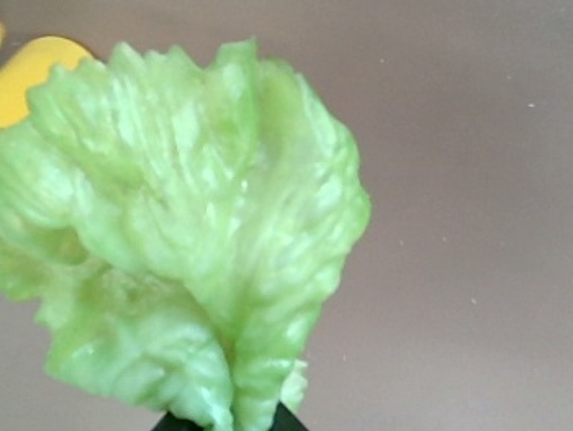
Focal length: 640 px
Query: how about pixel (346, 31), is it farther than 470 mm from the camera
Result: no
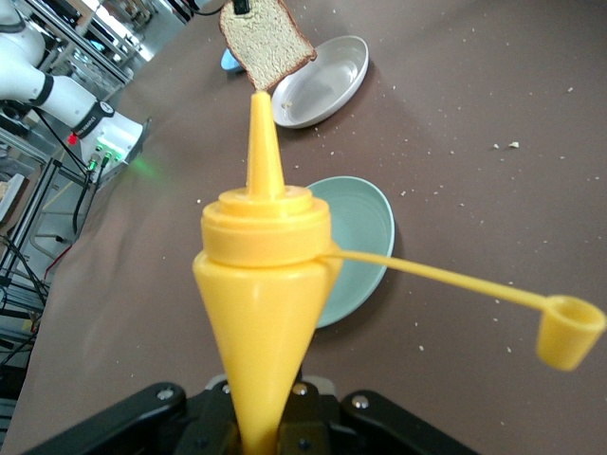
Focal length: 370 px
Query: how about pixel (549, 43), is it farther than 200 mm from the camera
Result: yes
